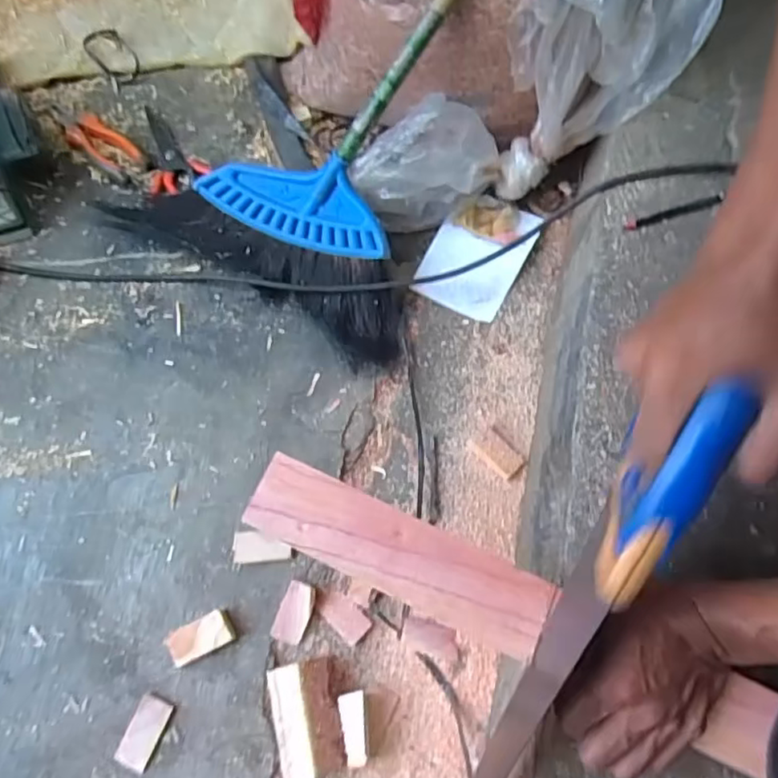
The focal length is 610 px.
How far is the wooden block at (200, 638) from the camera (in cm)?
56.4
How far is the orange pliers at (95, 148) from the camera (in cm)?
73.9
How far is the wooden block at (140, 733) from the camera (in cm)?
54.3
